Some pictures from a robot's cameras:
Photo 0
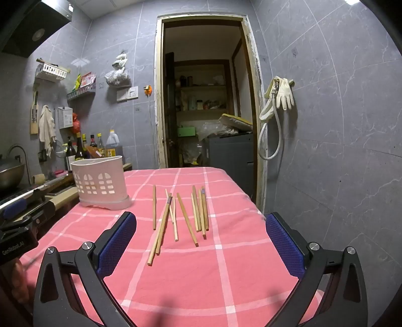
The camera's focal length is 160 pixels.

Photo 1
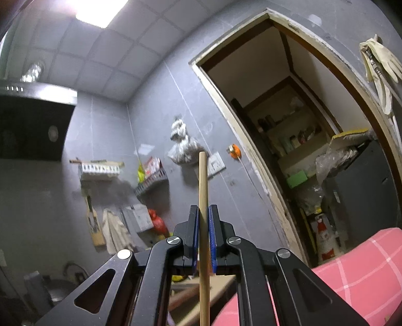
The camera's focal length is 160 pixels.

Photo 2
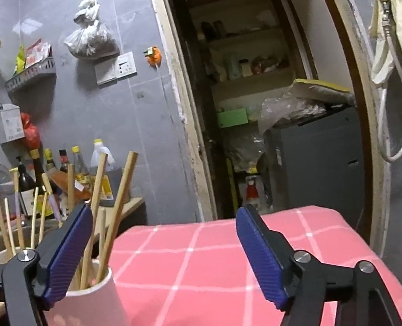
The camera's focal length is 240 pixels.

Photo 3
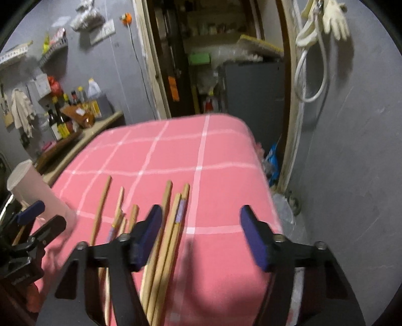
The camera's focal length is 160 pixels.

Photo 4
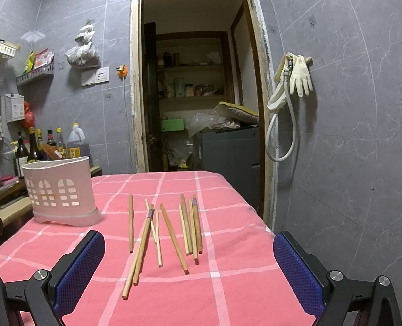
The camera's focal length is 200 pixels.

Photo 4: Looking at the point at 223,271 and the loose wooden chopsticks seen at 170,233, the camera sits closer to the point at 223,271.
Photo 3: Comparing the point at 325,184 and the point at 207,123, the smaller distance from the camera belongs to the point at 207,123.
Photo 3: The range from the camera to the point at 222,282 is five inches.
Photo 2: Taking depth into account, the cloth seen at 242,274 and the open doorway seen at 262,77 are seventy-seven inches apart.
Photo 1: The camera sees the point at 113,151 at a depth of forty-one inches.
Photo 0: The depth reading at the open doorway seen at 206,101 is eighty-six inches.
